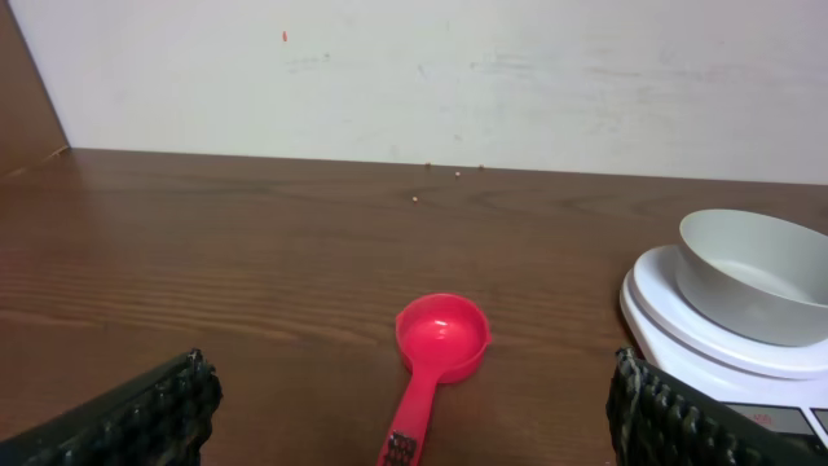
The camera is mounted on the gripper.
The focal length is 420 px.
Query: Robot, how far forward along the gripper's pointing direction is the bowl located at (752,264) from your fingertips?
Result: approx. 22.3 cm
Query: Robot, how far forward along the gripper's pointing direction is the scale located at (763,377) from your fingertips?
Result: approx. 13.2 cm
Query: Robot, how far forward along the gripper's pointing direction is the scoop located at (444,337) from your fingertips?
Result: approx. 17.8 cm
Query: The scoop located at (444,337) sits on which side of the fingers, left or right?
Result: right
Query: The bowl left of the gripper? Answer yes or no.
Result: no
